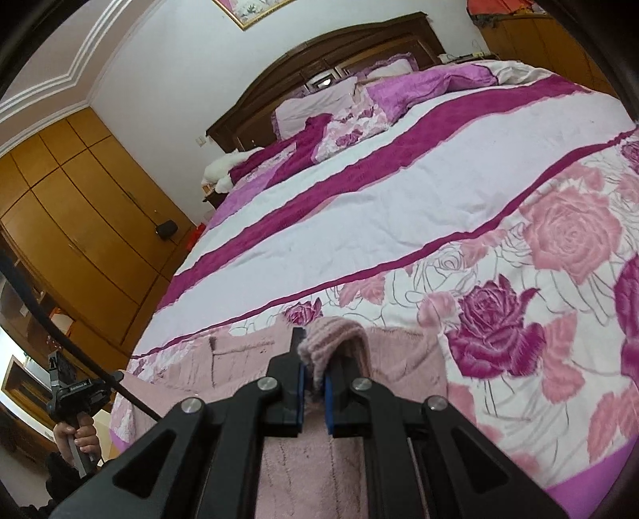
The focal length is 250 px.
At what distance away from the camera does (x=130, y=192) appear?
1849mm

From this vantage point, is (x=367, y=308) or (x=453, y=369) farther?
(x=367, y=308)

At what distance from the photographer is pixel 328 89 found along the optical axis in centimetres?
134.5

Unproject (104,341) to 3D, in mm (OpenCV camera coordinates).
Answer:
(-1607, 537, 1358)

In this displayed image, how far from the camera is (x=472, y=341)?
0.160 meters

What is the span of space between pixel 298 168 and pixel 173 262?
1.874 metres

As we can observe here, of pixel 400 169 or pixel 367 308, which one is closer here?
pixel 367 308

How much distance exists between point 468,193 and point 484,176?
3.6 cm

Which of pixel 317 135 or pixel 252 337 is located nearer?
pixel 252 337

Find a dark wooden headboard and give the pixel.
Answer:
(320,68)

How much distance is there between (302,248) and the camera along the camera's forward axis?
422 millimetres

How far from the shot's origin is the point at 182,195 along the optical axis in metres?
2.279

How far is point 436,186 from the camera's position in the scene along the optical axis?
11.83 inches

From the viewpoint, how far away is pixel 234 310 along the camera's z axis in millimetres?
427

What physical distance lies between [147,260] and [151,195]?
2.429 ft

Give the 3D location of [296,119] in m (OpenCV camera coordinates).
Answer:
(-0.087, -1.089, 1.487)

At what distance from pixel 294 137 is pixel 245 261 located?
1.269 meters

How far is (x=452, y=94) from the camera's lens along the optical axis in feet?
1.361
